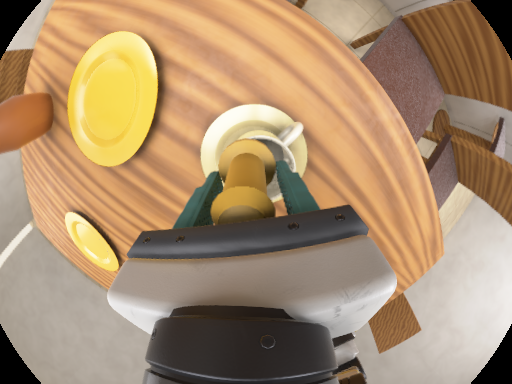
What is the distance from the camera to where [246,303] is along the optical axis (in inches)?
1.62

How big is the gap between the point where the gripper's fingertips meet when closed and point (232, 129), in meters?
0.098

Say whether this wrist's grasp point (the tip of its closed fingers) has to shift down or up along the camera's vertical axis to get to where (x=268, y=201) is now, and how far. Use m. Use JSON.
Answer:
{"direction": "down", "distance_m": 0.023}

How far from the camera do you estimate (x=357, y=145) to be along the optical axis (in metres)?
0.262

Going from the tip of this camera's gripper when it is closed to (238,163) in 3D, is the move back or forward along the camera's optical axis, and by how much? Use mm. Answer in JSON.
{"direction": "back", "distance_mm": 43}

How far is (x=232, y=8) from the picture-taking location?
0.153 meters

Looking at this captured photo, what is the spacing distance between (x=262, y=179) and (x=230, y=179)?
24 millimetres

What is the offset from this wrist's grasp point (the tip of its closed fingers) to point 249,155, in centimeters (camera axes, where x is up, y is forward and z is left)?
(1.7, -2.6, -0.2)

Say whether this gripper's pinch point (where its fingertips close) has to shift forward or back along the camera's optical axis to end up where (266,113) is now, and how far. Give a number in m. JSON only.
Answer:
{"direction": "forward", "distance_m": 0.046}

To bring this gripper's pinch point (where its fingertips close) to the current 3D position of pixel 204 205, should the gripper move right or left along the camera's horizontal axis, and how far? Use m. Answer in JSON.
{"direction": "left", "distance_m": 0.030}

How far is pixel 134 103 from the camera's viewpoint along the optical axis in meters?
0.213

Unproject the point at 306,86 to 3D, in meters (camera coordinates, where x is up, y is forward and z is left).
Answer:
(0.158, 0.219, -0.076)

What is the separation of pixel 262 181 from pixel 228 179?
24mm

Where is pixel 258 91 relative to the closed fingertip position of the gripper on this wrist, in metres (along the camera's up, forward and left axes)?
(0.129, 0.039, -0.011)

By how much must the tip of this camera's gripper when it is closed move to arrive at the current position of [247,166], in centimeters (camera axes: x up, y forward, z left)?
(0.3, -5.2, -0.1)

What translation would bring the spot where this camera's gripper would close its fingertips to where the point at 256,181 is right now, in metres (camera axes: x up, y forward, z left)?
(-0.010, -0.069, -0.008)

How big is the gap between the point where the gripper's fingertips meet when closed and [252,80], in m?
0.147

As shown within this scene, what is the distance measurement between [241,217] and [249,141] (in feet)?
0.315

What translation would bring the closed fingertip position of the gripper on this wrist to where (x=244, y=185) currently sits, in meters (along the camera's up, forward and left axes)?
(-0.013, -0.080, -0.001)

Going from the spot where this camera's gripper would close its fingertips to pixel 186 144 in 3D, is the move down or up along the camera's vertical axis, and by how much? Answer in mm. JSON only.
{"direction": "up", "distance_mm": 60}
